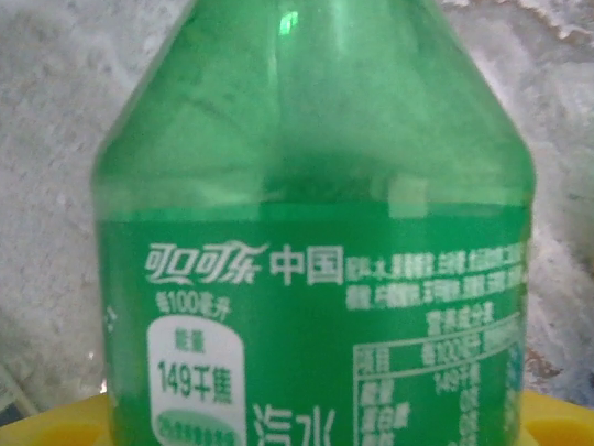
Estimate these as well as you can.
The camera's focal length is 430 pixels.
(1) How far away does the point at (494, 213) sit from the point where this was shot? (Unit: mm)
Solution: 53mm
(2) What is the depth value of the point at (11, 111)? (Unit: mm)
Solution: 93mm
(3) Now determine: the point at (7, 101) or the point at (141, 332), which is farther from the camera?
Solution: The point at (7, 101)
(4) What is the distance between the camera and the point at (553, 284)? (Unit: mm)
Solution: 107mm
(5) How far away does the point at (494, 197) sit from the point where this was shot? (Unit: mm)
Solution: 53mm
